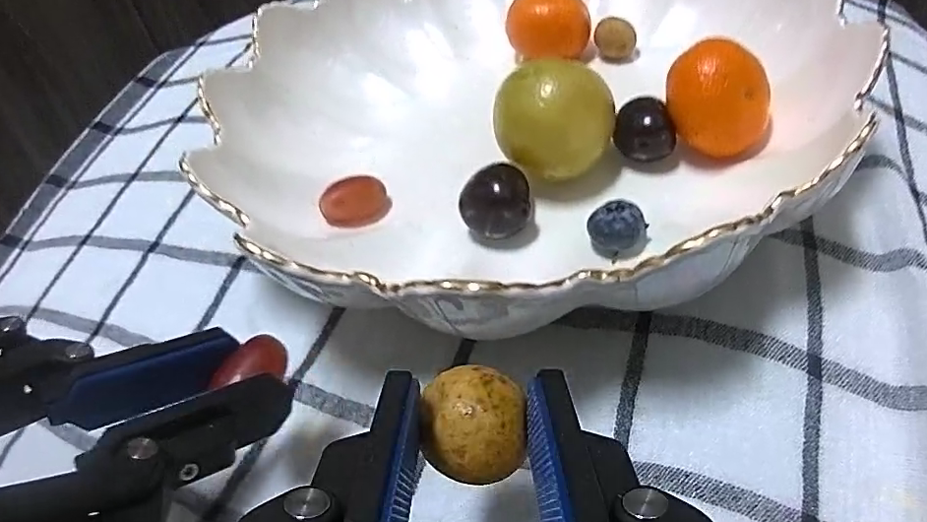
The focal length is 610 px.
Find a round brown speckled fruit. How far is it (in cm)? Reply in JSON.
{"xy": [471, 406], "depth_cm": 11.8}
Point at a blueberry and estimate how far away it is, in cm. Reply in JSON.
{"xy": [619, 228], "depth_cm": 20.6}
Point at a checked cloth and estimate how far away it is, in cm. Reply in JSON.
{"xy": [903, 374], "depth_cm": 15.2}
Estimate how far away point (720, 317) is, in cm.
19.0
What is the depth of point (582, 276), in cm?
14.6
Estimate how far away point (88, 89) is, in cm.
87.2
